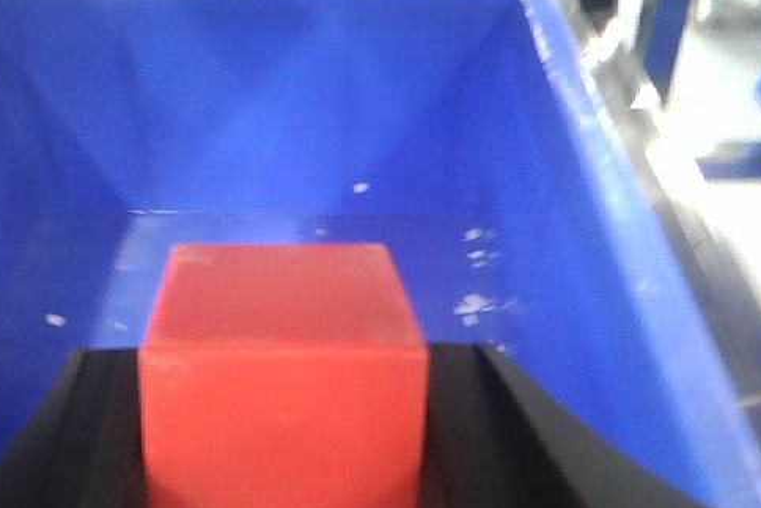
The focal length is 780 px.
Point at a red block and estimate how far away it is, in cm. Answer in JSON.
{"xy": [283, 356], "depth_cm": 9.4}
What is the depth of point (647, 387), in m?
0.24
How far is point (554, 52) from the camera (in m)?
0.37
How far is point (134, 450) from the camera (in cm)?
10.7
